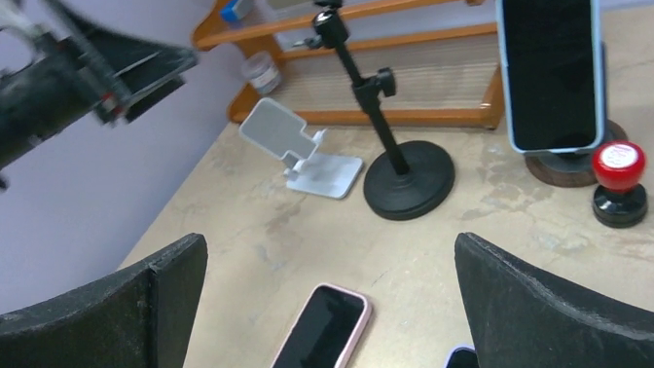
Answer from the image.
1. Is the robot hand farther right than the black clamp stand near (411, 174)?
nope
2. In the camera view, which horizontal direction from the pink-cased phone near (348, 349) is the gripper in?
left
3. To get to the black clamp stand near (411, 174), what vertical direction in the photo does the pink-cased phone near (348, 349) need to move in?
up
